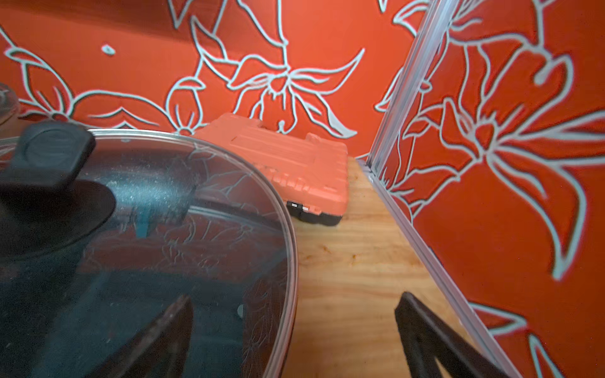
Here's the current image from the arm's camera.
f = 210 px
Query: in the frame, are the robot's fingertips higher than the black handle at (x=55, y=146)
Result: No.
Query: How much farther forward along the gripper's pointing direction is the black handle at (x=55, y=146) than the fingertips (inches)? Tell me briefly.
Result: Roughly 2.2 inches ahead of the tips.
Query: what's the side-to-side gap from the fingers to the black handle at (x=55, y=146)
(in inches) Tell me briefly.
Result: Probably 5.6 inches to the left.
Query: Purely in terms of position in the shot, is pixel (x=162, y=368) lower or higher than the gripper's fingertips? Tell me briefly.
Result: Pixel (x=162, y=368) is lower in the shot.
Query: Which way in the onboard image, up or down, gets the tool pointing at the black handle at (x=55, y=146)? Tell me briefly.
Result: That's a move up.
